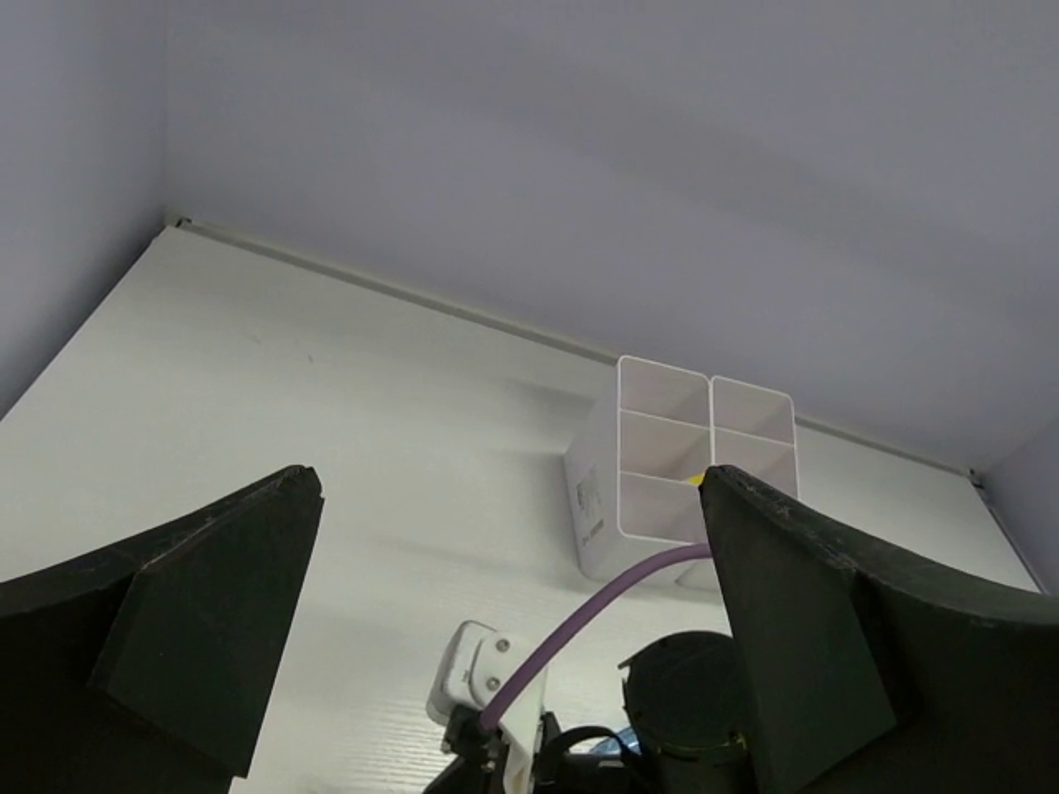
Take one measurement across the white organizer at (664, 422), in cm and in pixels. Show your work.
True span ~ 22.1 cm
Opposite edges: (565, 475), (793, 441)
Apparent span = sqrt((793 - 565)**2 + (475 - 441)**2) = 231 px
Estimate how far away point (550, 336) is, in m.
0.80
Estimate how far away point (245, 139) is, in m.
0.65
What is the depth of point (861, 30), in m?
0.58
